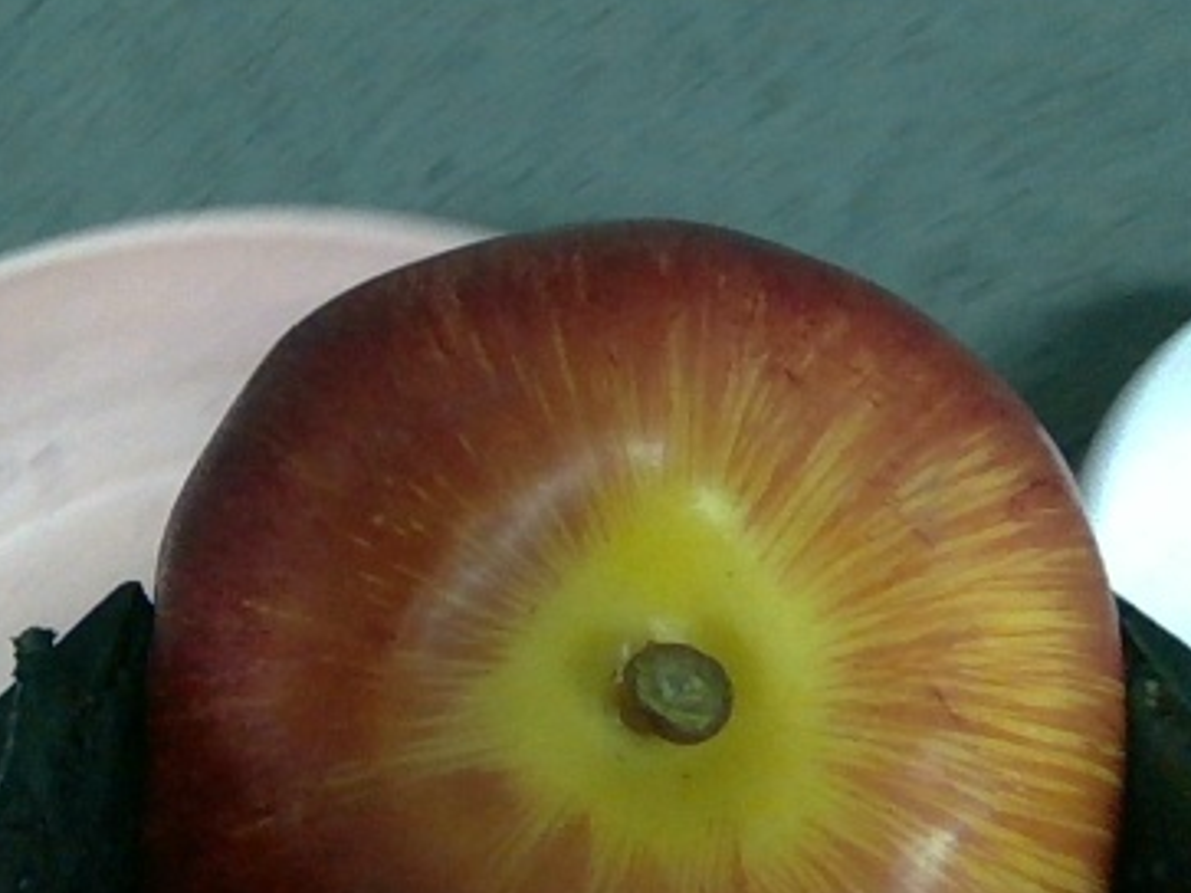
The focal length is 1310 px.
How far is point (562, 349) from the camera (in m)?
0.089
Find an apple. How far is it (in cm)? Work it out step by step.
Position in the image: (634, 668)
Endpoints: (152, 696), (1120, 696)
Span in pixels = 1120 − 152 = 968 px
Real span ≈ 6.4 cm
Depth = focal length × real span ÷ span in pixels = 1310 × 6.4 ÷ 968 = 8.7 cm
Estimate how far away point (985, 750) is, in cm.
8.0
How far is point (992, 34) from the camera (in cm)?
24.3
